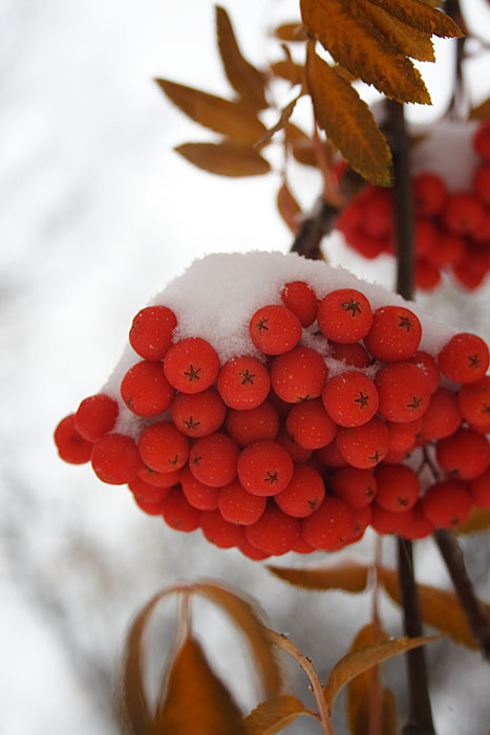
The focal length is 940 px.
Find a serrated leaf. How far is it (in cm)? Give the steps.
Position in the image: (347, 122)
Edge pixels: (309, 47), (387, 185)
Apparent span = sqrt((387 - 309)^2 + (185 - 47)^2) = 159 px
Physical span: about 2.8 cm
Distance = focal length * physical span / apparent span = 940 * 2.8 / 159 = 16.6 cm
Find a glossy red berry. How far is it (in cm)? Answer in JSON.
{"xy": [152, 331], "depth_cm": 16.1}
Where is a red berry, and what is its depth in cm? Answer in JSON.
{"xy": [264, 468], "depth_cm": 15.7}
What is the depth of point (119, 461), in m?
0.17
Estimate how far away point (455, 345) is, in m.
0.17
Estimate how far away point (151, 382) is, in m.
0.16
